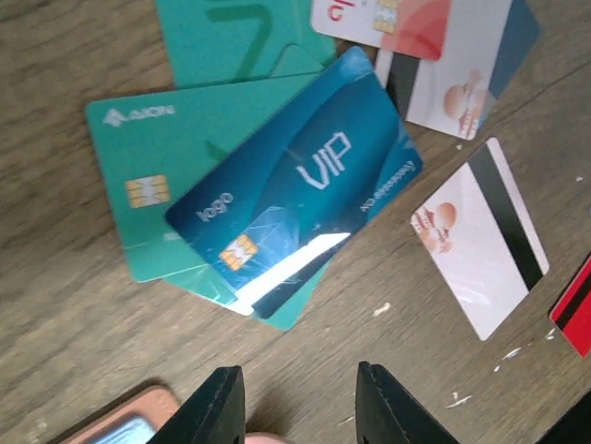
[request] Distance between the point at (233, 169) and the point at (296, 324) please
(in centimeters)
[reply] 6.4 centimeters
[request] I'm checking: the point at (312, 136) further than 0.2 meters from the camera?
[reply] nope
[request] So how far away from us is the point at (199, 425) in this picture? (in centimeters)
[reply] 6.4 centimeters
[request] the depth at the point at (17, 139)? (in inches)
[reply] 4.4 inches
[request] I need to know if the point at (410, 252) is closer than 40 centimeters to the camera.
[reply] yep
